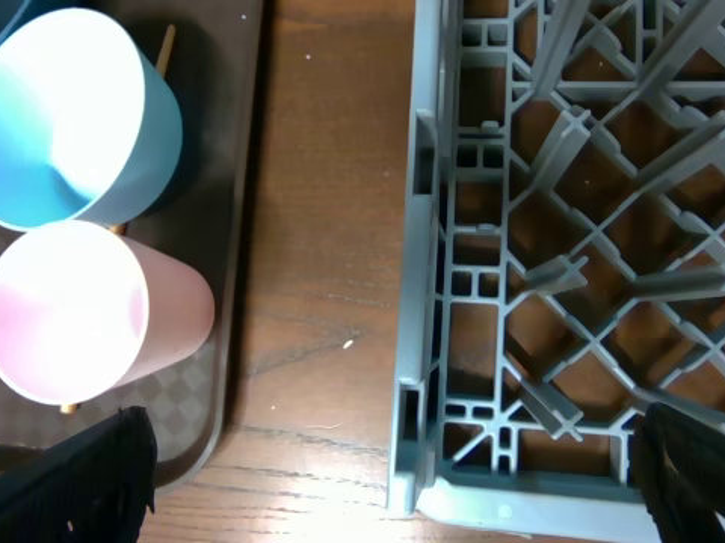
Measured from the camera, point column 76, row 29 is 26 cm away.
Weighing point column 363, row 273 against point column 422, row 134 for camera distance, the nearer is point column 422, row 134.
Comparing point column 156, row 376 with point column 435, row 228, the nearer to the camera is point column 435, row 228.
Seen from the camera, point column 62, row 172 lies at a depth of 31 cm.
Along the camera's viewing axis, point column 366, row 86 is 28 cm out.
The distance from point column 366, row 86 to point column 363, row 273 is 11 cm.
